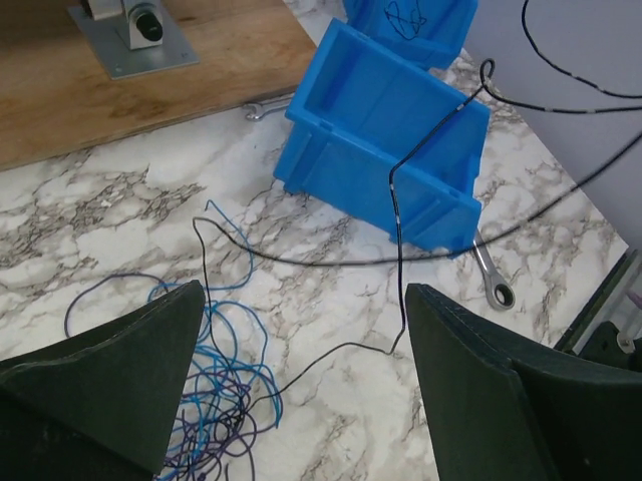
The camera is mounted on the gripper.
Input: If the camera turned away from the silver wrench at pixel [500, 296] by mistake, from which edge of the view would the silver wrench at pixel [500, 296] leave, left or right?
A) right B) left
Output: A
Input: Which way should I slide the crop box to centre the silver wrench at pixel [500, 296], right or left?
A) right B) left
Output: A
